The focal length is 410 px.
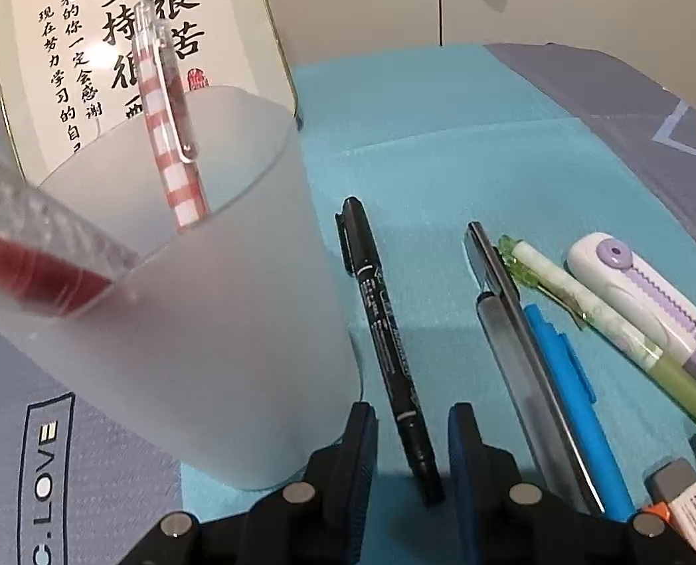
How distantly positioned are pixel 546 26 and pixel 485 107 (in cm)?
37.4

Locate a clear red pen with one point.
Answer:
[16, 251]

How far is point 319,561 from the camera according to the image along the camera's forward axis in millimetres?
62

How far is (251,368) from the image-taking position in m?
0.08

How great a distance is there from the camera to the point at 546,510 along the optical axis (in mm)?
65

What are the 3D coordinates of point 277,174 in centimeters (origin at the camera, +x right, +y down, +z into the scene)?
(-1.2, -1.8, 6.5)

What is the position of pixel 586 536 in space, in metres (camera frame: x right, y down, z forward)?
(0.045, 0.050, 0.058)

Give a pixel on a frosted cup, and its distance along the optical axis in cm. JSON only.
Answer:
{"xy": [202, 313], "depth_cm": 6.3}

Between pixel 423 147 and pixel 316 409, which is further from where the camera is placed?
pixel 423 147

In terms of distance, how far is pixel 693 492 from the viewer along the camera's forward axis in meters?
0.08

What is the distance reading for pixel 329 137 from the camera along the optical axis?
25.1 cm

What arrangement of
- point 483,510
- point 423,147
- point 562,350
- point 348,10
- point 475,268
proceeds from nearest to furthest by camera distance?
1. point 483,510
2. point 562,350
3. point 475,268
4. point 423,147
5. point 348,10

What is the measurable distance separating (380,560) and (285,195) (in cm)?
10.1

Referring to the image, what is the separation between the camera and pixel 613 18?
425mm

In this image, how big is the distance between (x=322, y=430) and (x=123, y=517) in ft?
0.29

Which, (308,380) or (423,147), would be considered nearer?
(308,380)

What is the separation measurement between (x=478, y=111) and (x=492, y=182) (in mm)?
85

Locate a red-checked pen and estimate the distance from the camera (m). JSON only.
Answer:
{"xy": [171, 133], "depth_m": 0.090}

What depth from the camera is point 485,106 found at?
255 mm

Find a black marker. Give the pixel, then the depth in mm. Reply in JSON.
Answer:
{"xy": [390, 345], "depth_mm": 141}

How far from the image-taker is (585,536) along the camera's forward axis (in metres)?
0.06
